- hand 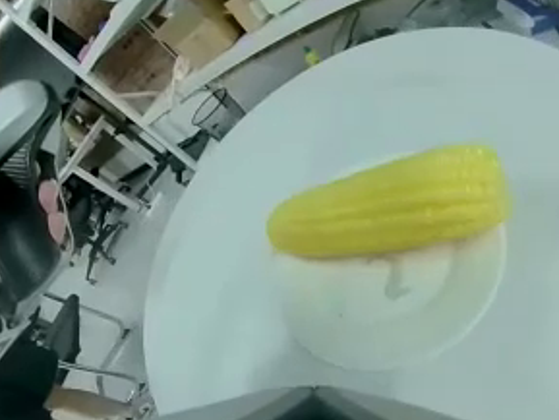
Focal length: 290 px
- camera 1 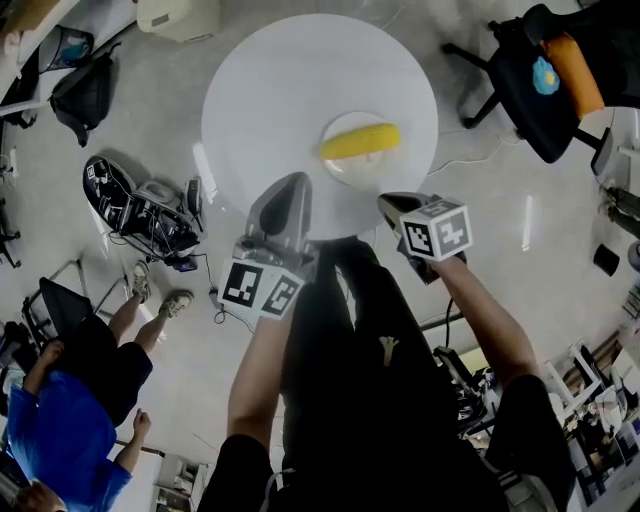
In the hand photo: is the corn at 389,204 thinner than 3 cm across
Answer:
No
